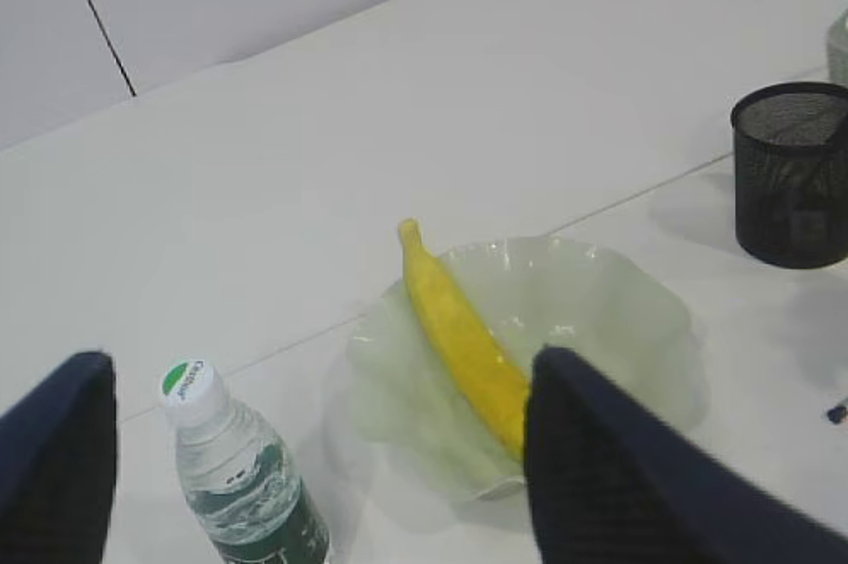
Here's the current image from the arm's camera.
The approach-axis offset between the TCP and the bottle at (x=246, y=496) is 9.5 in.
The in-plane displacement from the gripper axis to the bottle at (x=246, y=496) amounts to 1.3 in to the left and 8.9 in down.
